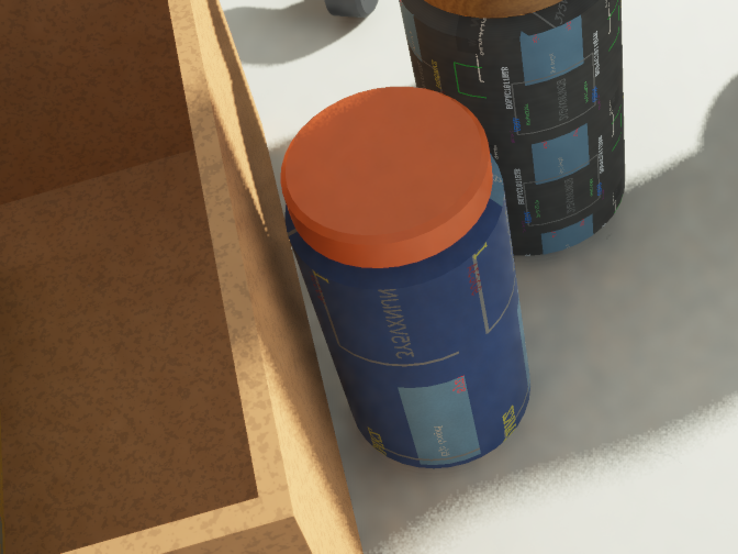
[request] Which would the camera see as farther away: the surface at column 220, row 425 or the jar at column 411, row 272?
[reply] the surface at column 220, row 425
[request] Report the point-to-point distance between the surface at column 220, row 425 and the jar at column 411, row 272. Roughly is fine.
[reply] roughly 0.15 m
[request] Give me the direct distance from the surface at column 167, row 143 to the surface at column 401, row 88. Roughly is fine.
[reply] roughly 0.21 m
[request] Of the two, the surface at column 60, row 28 and the surface at column 382, row 121, which one is farther back?
[reply] the surface at column 60, row 28
